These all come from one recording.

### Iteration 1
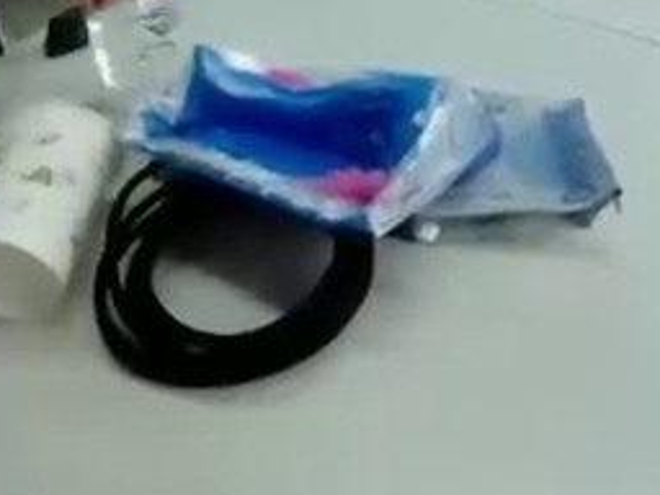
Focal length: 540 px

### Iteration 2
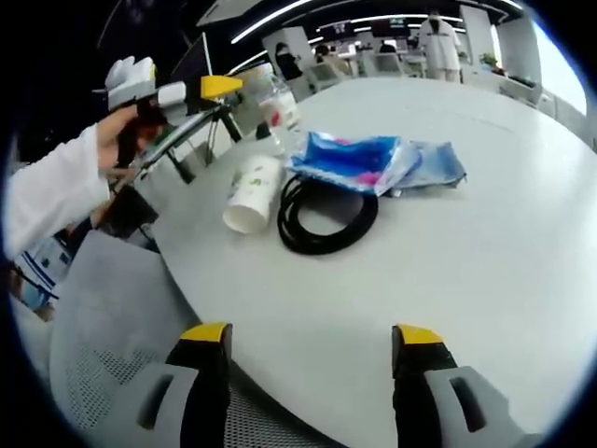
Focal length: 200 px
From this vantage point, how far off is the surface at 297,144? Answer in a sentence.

The range from the camera to the surface at 297,144 is 12.7 in.

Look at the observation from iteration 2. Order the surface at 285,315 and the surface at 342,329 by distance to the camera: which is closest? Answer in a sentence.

Of the surface at 342,329 and the surface at 285,315, the one nearer the lens is the surface at 342,329.

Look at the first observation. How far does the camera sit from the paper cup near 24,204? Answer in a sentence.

The depth of the paper cup near 24,204 is 7.1 in.

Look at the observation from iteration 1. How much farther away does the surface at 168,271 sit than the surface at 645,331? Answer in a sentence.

Depth-wise, the surface at 168,271 exceeds the surface at 645,331 by 1.4 in.

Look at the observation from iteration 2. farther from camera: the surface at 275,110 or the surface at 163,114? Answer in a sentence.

Comparing the surface at 163,114 and the surface at 275,110, the more distant object is the surface at 275,110.

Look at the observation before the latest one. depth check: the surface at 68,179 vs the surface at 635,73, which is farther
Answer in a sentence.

Of the surface at 68,179 and the surface at 635,73, the one with the larger depth is the surface at 635,73.

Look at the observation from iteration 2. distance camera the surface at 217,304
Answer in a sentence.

From the lens, the surface at 217,304 is about 7.2 in away.

